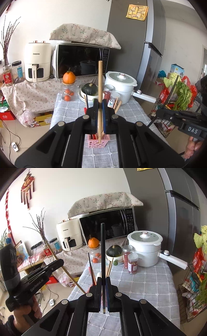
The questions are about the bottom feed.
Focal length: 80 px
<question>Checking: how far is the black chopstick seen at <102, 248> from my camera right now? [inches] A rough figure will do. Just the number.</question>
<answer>4</answer>
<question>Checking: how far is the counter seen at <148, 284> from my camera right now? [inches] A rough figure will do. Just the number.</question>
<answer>14</answer>
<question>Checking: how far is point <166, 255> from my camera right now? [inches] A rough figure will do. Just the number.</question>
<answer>14</answer>
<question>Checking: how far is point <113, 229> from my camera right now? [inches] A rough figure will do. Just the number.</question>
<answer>25</answer>
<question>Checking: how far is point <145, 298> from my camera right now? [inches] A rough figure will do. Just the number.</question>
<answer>12</answer>
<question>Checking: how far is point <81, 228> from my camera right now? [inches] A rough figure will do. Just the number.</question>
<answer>23</answer>
